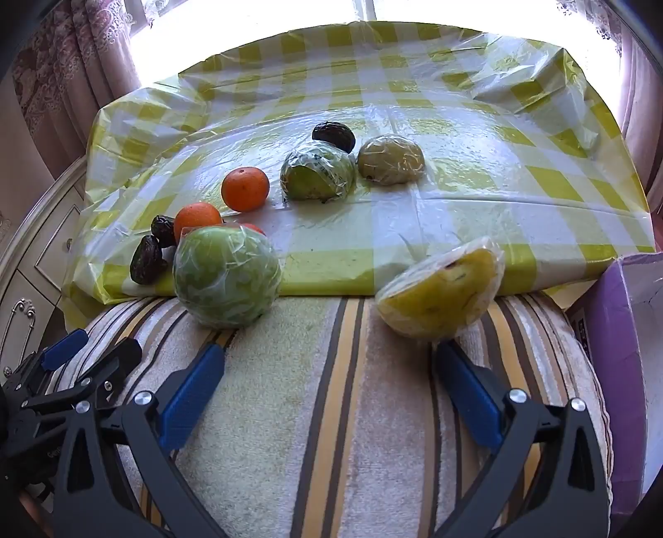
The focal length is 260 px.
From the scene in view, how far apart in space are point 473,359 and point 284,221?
15.5cm

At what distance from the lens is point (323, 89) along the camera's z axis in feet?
1.392

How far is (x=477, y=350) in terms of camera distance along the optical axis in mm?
103

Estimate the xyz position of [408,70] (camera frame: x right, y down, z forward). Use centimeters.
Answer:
(16.4, -42.6, 39.2)

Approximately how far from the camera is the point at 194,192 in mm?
251

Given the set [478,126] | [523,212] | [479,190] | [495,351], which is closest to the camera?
[495,351]

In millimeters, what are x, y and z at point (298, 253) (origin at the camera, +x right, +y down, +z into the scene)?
(-21, -13, 165)

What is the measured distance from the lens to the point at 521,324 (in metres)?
0.114

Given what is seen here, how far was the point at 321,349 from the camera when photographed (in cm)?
11.0

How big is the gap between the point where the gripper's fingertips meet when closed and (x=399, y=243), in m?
0.073

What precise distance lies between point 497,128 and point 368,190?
24.0 centimetres

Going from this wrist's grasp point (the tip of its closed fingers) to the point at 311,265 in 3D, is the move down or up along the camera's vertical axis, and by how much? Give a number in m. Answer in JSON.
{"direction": "up", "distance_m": 0.041}

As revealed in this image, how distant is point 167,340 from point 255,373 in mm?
66

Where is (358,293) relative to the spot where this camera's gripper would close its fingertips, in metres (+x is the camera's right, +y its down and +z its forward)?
(0.014, -0.025, 0.014)

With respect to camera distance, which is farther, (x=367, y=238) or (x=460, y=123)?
(x=460, y=123)

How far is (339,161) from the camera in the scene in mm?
183

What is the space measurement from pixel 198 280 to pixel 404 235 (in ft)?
0.402

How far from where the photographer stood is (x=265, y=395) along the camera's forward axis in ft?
0.303

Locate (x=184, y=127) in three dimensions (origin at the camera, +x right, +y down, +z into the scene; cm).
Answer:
(-32.0, -31.8, 42.5)

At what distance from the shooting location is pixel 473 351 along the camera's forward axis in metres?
0.104

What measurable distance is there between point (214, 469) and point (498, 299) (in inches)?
6.90

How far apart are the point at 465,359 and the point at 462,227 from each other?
0.332 feet

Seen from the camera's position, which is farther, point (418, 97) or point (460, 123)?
point (418, 97)

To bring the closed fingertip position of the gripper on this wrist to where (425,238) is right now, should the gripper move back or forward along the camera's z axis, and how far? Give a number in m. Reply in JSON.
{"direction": "forward", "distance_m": 0.023}

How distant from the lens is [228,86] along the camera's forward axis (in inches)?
17.91

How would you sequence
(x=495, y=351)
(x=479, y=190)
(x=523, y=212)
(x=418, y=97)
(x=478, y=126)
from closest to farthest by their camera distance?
(x=495, y=351), (x=523, y=212), (x=479, y=190), (x=478, y=126), (x=418, y=97)

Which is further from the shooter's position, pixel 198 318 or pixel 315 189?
pixel 315 189
